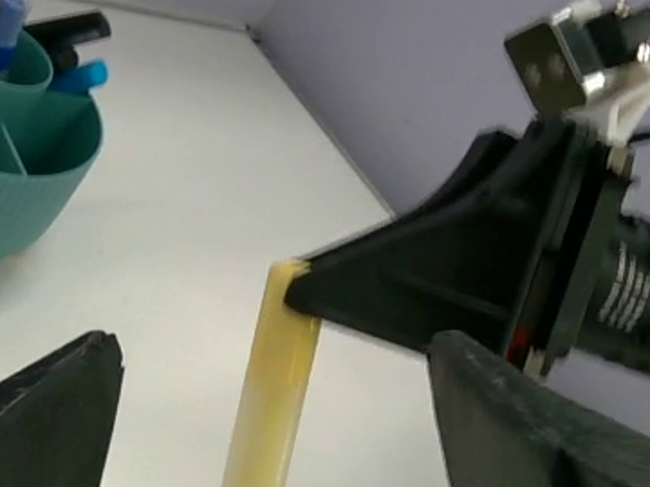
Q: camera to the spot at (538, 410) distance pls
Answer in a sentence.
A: The camera is 9.8 centimeters from the spot at (538, 410).
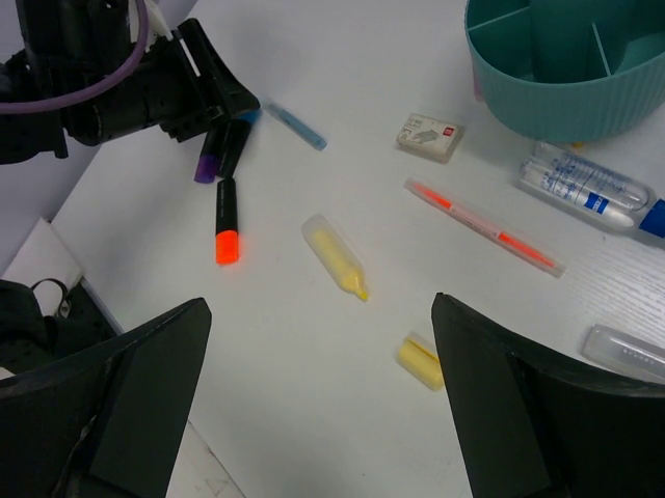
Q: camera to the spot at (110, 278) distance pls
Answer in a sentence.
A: The camera is 54.7 centimeters from the spot at (110, 278).
